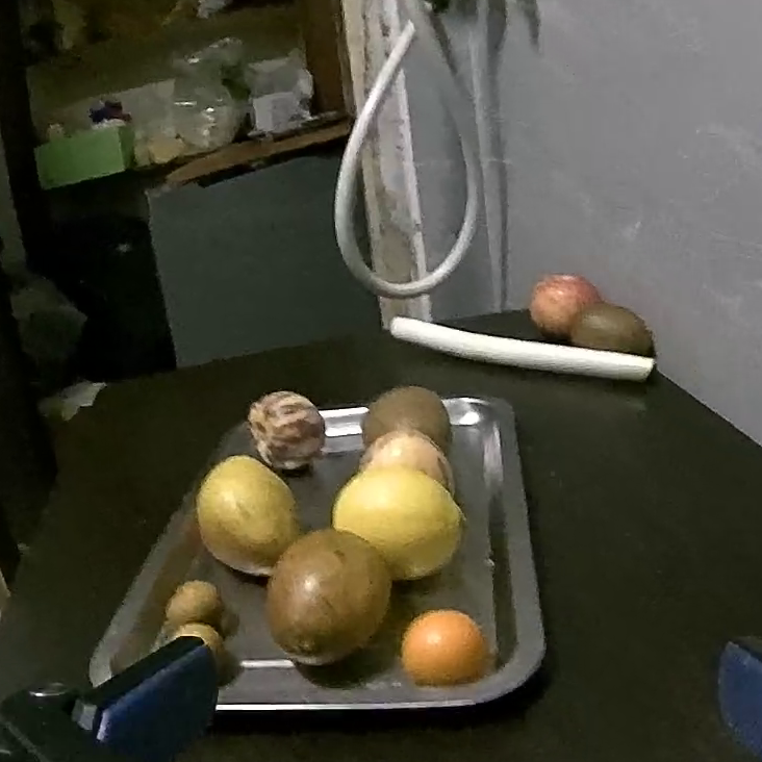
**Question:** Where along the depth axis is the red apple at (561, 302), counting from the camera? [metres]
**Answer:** about 0.670 metres

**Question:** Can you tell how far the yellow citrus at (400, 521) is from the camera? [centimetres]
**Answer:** about 36.1 centimetres

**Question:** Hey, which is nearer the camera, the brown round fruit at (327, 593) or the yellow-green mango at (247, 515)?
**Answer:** the brown round fruit

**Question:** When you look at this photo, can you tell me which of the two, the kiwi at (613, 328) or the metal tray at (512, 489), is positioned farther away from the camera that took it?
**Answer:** the kiwi

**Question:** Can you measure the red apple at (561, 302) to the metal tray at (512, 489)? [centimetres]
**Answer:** about 28.7 centimetres

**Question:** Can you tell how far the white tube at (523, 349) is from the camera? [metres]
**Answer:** about 0.625 metres

